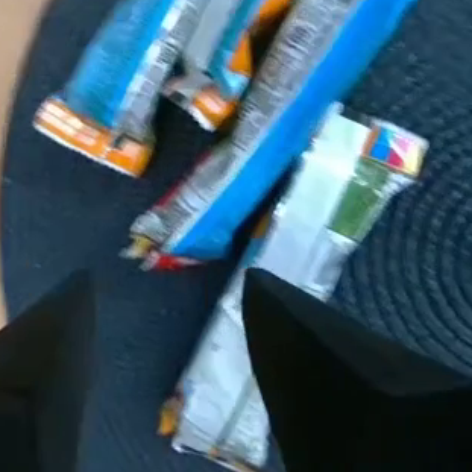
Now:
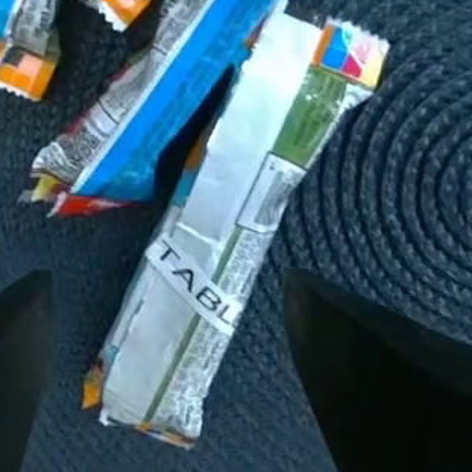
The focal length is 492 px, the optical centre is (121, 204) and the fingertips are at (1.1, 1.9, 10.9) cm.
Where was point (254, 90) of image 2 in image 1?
[313, 176]
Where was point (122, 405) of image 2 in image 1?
[195, 433]
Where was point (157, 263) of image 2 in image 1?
[229, 311]
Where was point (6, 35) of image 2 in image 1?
[115, 127]
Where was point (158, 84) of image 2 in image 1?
[239, 173]
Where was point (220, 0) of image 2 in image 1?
[290, 111]
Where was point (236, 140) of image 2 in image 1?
[298, 216]
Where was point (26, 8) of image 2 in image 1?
[132, 107]
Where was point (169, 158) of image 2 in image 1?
[242, 229]
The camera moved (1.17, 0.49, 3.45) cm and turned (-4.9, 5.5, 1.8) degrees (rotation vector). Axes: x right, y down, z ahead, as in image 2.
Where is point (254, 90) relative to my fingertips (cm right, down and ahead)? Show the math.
Same point in image 1: (313, 176)
Lens distortion: small
With the camera's turn undone = (313, 176) rotated by (4.9, -5.5, -1.8) degrees = (260, 130)
Shift in y = 130 − 90 = 40 px
Pixels from centre = 130 − 204 = -74 px
Depth = (focal length × move down − pixels from centre × move ahead) / shift = (492 × 0.49 − (-74) × 3.45) / 40 = (241.08 − (-255.3)) / 40 = 496.38 / 40 = 12.4 cm
Right of the camera = (x − centre x) × depth / focal length = (254 − 121) × 12.4 / 492 = 3.4 cm
Down from the camera = (y − centre y) × depth / focal length = (90 − 204) × 12.4 / 492 = -2.9 cm
From the fingertips = (right, down, depth) − fingertips = (3.4, -2.9, 12.4) − (1.1, 1.9, 10.9) = (2.3, -4.8, 1.5) cm
If I closed now, would that point be between the fingertips? no
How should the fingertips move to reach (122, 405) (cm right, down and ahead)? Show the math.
Same point in image 1: (195, 433)
Lens distortion: small
With the camera's turn undone = (195, 433) rotated by (4.9, -5.5, -1.8) degrees = (152, 380)
Shift in x = 152 − 122 = 30 px
Pixels from centre = 152 − 121 = 31 px
Depth = (focal length × move right − pixels from centre × move ahead) / shift = (492 × 1.17 − 31 × 3.45) / 30 = (575.64 − 106.95) / 30 = 468.69 / 30 = 15.6 cm
Right of the camera = (x − centre x) × depth / focal length = (122 − 121) × 15.6 / 492 = 0.0 cm
Down from the camera = (y − centre y) × depth / focal length = (405 − 204) × 15.6 / 492 = 6.4 cm
From the fingertips = (right, down, depth) − fingertips = (0.0, 6.4, 15.6) − (1.1, 1.9, 10.9) = (-1.1, 4.5, 4.7) cm
If I closed now, would that point be between the fingertips? no
